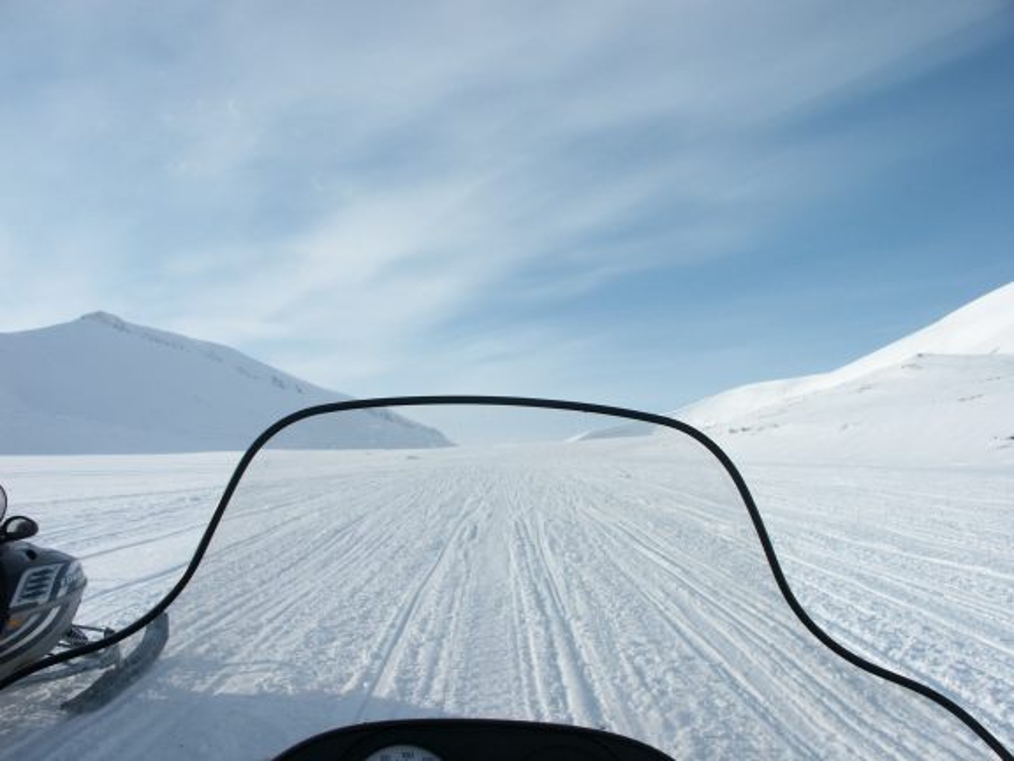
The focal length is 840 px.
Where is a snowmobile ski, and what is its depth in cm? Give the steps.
Position in the image: (124, 670)
Endpoints: (69, 712), (168, 628)
Apparent span = sqrt((168 - 69)^2 + (712 - 628)^2) = 130 px
Real span ≈ 75.0 cm
Distance from the camera = focal length * real span / apparent span = 840 * 75.0 / 130 = 484.6 cm
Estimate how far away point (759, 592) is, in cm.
484.1
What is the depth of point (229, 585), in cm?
482.3
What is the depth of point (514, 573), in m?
4.956
